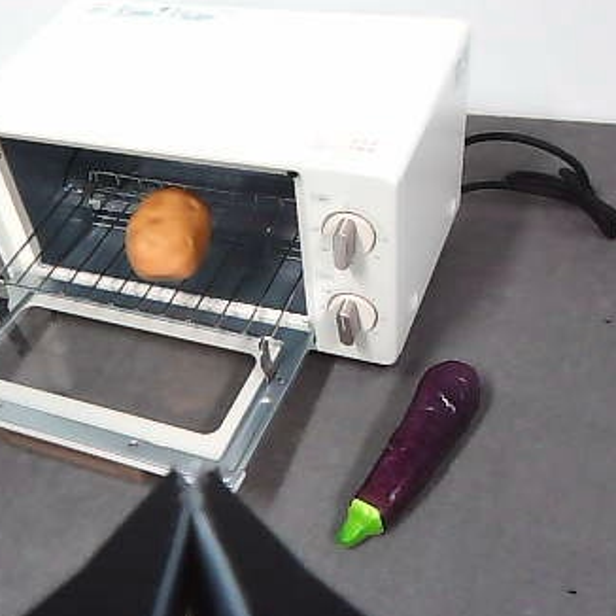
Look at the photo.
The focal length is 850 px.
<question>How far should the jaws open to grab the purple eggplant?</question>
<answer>Around 0.038m.</answer>
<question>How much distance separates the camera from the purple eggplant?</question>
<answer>Around 0.603m.</answer>
